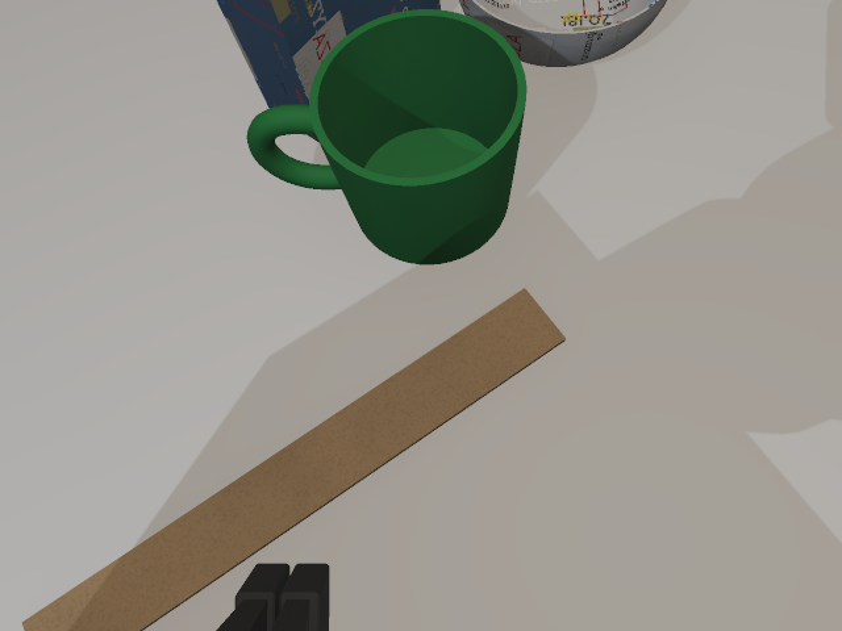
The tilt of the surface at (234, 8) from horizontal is 90°.
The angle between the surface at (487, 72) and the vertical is 2°.
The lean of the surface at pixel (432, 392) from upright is 90°.
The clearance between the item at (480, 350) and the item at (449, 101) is 2.5 centimeters.
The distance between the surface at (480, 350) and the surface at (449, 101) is 10.3 centimeters.
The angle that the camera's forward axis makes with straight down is 21°.
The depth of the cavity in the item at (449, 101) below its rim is 5.8 centimeters.
